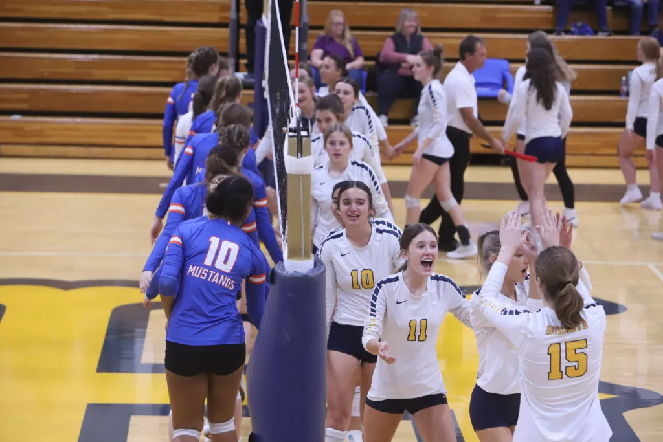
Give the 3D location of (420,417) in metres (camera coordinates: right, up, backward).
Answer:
(0.37, -0.81, -7.37)

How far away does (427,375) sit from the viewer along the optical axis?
24.0 feet

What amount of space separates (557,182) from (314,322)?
16.6 m

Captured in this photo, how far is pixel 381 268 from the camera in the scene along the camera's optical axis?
8203mm

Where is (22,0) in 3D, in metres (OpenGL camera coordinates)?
(-4.24, 3.02, -24.50)

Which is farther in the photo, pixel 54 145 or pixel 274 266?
pixel 54 145

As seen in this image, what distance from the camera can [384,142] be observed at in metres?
14.0

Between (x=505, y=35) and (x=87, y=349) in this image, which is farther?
(x=505, y=35)

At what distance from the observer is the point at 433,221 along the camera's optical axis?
51.9 ft

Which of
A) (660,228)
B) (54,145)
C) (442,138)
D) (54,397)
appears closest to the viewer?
(54,397)

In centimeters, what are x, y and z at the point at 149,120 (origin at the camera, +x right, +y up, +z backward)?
(-241, 133, -2364)

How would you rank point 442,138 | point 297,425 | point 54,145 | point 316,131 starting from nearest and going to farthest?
point 297,425, point 316,131, point 442,138, point 54,145

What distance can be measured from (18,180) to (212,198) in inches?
519

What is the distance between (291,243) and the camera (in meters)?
5.51

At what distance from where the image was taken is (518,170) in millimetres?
16812

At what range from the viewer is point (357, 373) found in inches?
321

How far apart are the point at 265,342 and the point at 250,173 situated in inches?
165

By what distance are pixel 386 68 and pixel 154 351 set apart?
39.9ft

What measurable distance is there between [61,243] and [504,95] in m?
6.85

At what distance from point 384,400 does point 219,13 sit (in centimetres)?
1798

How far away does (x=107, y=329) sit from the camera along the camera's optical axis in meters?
11.7

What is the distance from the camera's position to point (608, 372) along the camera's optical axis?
10.7m

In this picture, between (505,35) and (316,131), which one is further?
(505,35)
